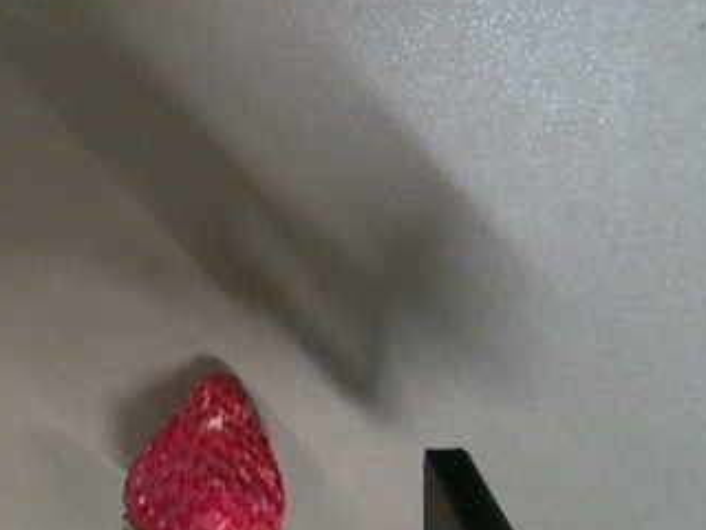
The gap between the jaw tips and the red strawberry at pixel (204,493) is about 0.010 m.
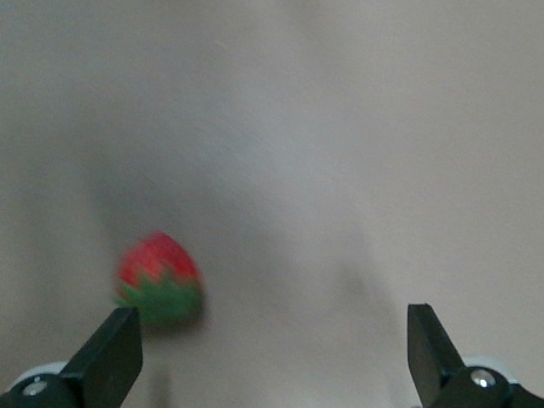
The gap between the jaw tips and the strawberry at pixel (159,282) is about 0.049 m.
